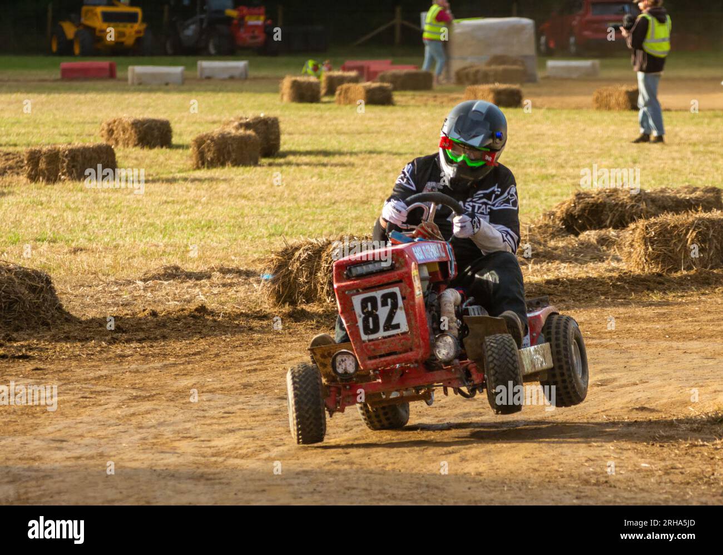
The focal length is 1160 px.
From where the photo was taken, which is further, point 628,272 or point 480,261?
point 628,272

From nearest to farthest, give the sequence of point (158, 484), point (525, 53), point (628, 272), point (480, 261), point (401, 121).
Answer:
1. point (158, 484)
2. point (480, 261)
3. point (628, 272)
4. point (401, 121)
5. point (525, 53)

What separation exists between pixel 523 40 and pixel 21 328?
28.5 m

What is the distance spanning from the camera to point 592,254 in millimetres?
12125

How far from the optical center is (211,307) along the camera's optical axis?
10.0 metres

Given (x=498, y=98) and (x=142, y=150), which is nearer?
(x=142, y=150)

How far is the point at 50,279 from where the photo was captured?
31.8 feet

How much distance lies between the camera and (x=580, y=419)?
6.58 metres

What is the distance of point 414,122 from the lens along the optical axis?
81.5ft

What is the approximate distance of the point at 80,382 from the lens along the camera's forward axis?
7.72m

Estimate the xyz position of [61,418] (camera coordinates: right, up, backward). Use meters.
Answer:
(-1.74, -0.82, -6.71)

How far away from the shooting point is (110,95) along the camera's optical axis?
29719 mm

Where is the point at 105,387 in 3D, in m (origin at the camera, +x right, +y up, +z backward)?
(-1.67, -0.72, -7.57)

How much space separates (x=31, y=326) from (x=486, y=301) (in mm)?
4326

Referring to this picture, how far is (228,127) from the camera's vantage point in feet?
63.9

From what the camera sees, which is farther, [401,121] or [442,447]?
[401,121]

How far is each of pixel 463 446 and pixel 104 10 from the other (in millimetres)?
39125

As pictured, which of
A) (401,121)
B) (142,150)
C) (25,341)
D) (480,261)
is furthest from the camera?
(401,121)

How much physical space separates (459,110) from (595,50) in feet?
134

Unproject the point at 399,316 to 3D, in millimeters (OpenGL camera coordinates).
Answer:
(187, -192, -5762)

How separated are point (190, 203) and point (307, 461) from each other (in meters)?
9.63

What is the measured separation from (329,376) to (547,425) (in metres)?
1.29

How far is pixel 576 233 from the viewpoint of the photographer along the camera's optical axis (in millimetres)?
12883
